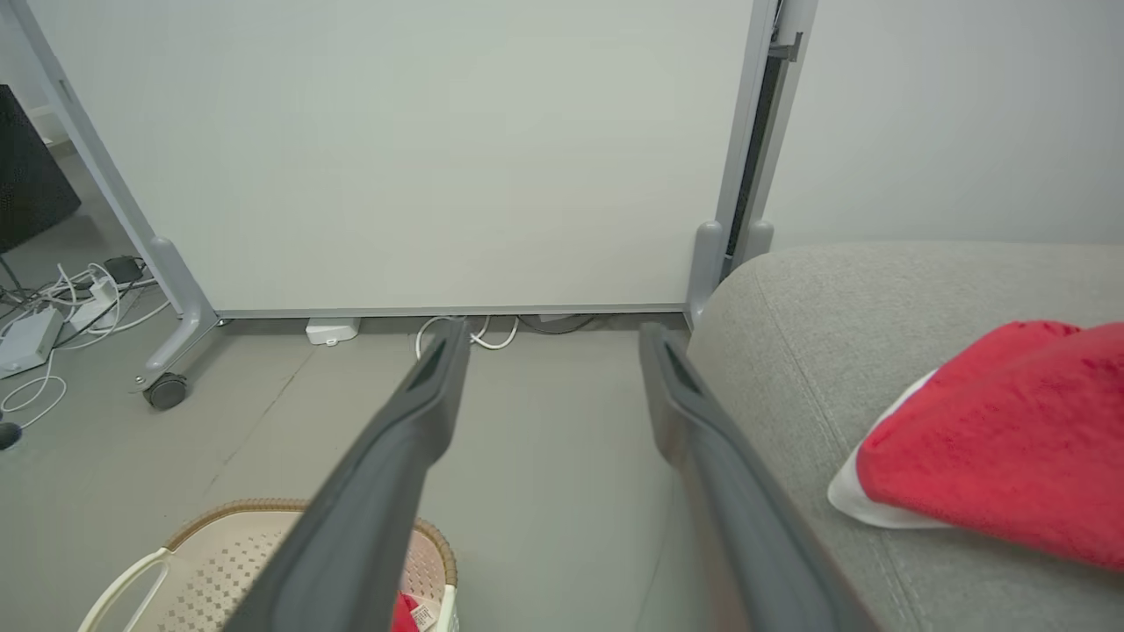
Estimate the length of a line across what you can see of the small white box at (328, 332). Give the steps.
True size ≈ 9.8 cm
Opposite edges: (306, 332), (357, 332)
Size in the image = 357 − 306 = 51 px
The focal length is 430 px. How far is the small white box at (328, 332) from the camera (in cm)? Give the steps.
Distance from the camera = focal length × true size ÷ size in the image = 430 × 9.8 ÷ 51 = 82.6 cm
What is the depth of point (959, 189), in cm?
62.5
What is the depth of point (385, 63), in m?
0.56
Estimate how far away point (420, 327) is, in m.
0.89
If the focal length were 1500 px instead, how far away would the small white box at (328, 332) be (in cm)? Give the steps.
Distance from the camera = focal length × true size ÷ size in the image = 1500 × 9.8 ÷ 51 = 288.2 cm
